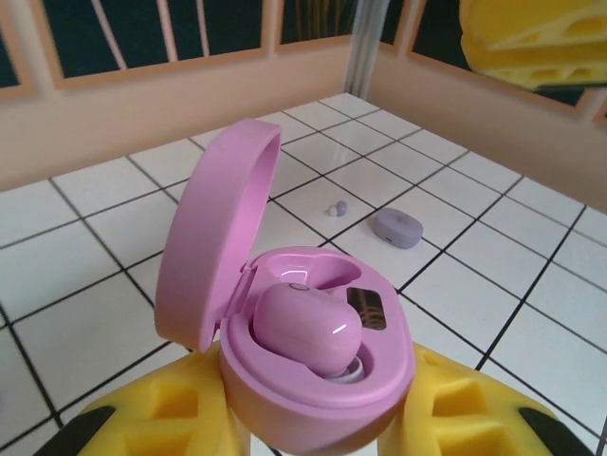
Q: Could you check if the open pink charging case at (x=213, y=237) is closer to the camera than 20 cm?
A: Yes.
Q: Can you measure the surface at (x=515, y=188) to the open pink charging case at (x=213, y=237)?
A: 64.5 cm.
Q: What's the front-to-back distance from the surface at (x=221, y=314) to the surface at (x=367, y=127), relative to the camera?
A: 61.6 cm.
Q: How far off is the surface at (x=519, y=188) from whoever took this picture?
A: 59.8 cm.
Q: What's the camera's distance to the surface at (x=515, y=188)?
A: 59.6 cm.
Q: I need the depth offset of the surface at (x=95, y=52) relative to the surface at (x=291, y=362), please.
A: 37.8 cm.
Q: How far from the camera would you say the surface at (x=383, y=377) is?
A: 6.5 cm.
